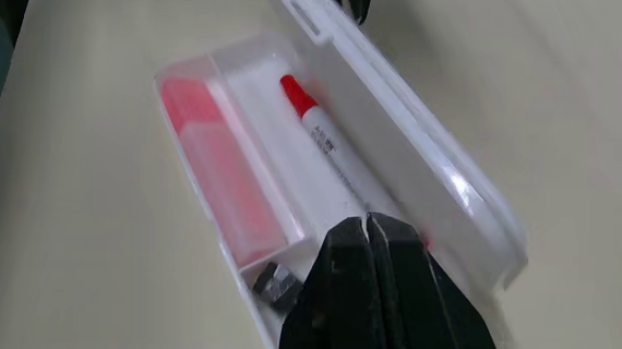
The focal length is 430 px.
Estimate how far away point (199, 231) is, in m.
0.209
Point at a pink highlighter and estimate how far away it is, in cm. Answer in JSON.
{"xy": [250, 228], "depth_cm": 21.0}
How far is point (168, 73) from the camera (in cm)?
26.2
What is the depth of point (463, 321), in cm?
6.5
